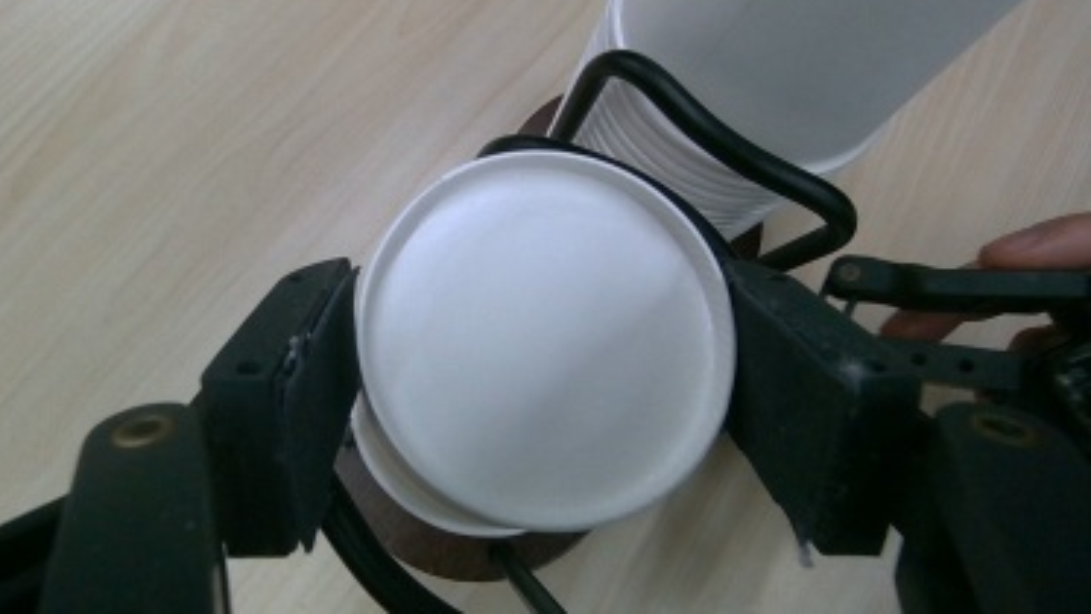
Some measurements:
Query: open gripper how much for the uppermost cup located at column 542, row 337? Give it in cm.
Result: Approximately 5.2 centimetres.
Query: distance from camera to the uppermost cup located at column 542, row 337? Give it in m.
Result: It's 0.088 metres away.
